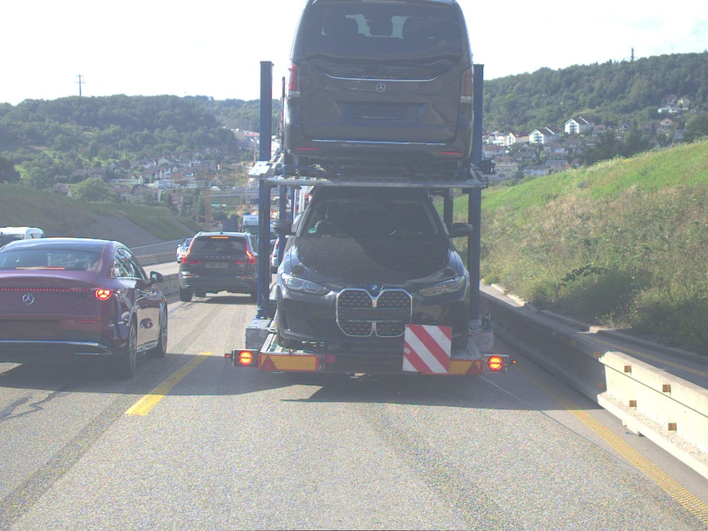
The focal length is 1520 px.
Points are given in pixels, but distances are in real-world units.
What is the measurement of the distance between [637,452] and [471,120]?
4485mm

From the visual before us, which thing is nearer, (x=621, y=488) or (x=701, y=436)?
(x=621, y=488)

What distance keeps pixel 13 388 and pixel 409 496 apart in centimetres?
688

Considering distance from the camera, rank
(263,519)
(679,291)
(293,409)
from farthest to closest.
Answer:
(679,291)
(293,409)
(263,519)

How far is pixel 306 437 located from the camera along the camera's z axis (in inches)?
451

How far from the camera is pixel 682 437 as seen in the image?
1050cm

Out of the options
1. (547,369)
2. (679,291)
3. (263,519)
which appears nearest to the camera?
(263,519)

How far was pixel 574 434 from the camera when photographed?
11759 mm

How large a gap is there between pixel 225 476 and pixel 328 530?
6.35 ft

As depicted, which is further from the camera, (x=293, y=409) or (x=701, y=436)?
(x=293, y=409)

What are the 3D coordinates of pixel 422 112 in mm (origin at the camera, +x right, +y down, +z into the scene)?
(641, -1419, 14174)

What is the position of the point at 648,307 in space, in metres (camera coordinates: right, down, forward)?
(4.66, 0.65, 23.99)

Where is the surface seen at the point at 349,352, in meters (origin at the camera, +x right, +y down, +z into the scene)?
(-0.04, 0.86, 15.27)

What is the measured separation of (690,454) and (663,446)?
3.40ft

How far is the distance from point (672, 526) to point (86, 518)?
314 centimetres

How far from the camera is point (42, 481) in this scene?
30.7 feet

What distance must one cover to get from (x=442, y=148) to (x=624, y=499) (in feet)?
19.2

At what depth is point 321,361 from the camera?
13.7m

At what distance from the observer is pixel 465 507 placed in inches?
338

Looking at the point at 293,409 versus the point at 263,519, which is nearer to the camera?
the point at 263,519

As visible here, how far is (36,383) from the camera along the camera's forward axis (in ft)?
50.3

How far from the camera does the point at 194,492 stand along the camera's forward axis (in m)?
9.03

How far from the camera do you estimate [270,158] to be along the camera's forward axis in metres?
14.2
